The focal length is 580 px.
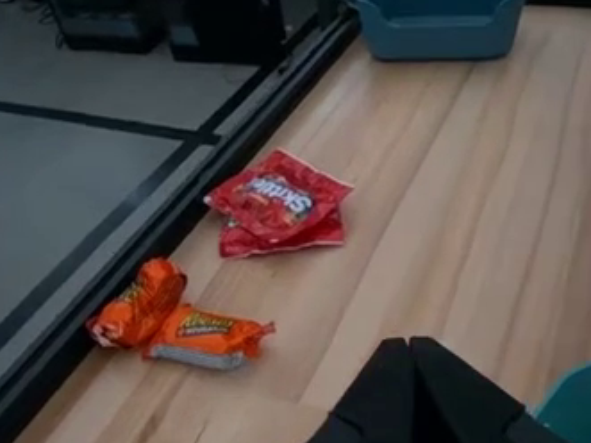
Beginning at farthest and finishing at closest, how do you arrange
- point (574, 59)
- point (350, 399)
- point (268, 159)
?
point (574, 59) → point (268, 159) → point (350, 399)

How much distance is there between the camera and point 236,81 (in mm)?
2500

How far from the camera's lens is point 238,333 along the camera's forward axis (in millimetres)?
308

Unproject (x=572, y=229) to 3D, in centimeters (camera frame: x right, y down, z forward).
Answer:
(17.5, 0.5, 35.2)

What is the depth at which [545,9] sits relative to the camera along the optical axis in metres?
0.60

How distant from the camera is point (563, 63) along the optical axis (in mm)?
510

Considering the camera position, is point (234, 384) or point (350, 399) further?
point (234, 384)

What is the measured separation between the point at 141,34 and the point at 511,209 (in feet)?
9.00

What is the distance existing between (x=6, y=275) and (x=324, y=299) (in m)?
1.67

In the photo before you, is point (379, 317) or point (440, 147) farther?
point (440, 147)

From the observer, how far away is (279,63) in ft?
8.40

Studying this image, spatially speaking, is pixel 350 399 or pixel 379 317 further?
pixel 379 317

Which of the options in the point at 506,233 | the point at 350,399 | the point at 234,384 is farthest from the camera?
the point at 506,233

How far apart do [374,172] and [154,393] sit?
22.1 centimetres

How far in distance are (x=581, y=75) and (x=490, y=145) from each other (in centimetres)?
13.2

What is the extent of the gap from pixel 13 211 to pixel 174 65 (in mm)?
1042

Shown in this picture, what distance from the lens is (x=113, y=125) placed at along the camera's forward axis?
2355 millimetres

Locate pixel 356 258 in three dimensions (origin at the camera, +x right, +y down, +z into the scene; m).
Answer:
(0.039, 0.023, 0.366)

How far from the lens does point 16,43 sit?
3.19 metres

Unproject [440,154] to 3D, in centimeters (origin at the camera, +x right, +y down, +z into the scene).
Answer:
(11.0, -5.1, 43.5)

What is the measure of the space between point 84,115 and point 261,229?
7.467 ft

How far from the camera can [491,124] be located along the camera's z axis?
45.5 cm

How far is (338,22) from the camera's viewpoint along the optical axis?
0.60m
